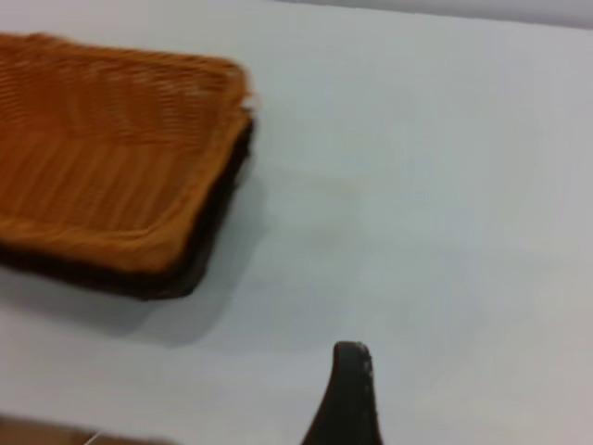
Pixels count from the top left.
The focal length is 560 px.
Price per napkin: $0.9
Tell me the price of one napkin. One napkin costs $0.9.
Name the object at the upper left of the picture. A brown basket
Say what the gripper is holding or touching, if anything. The gripper doesn't appear to be holding or touching anything.
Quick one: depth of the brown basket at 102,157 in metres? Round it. Estimated at 0.54 metres.
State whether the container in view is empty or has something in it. The part of it that is in view looks empty.
